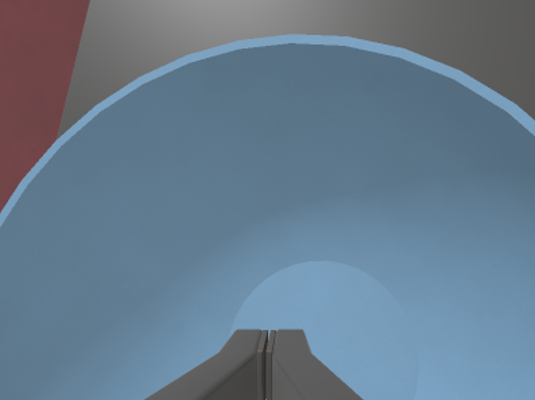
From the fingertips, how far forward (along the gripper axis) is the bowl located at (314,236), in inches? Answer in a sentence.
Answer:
In the pointing direction, the distance still to close between the jaws and the bowl located at (314,236) is 2.6 inches.
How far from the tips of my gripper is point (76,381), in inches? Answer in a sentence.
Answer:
The gap from the gripper tips to point (76,381) is around 3.3 inches.
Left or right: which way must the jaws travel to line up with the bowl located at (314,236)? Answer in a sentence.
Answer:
The bowl located at (314,236) lies to the gripper's right.
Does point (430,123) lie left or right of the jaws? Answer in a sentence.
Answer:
To grasp point (430,123), the jaws have to slide right.
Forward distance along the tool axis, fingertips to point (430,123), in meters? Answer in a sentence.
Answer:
The axial distance from the jaws to point (430,123) is 0.013 meters.
